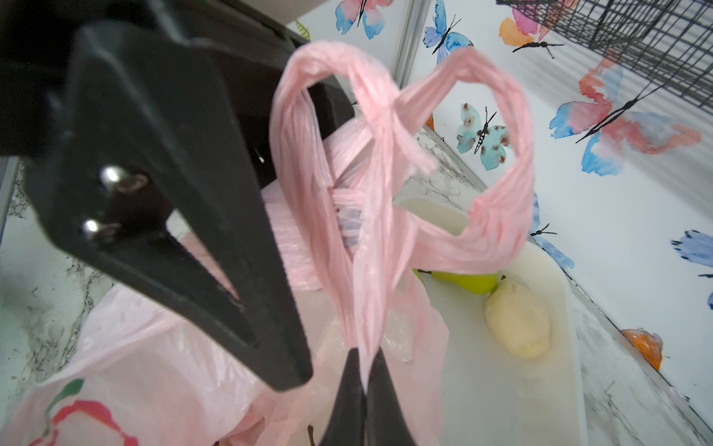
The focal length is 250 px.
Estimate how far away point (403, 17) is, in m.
0.553
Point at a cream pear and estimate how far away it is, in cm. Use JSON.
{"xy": [517, 324], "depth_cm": 28.6}
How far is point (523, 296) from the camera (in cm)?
29.9
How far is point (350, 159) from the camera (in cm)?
8.7
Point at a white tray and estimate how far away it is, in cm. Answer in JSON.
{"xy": [502, 385], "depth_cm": 30.4}
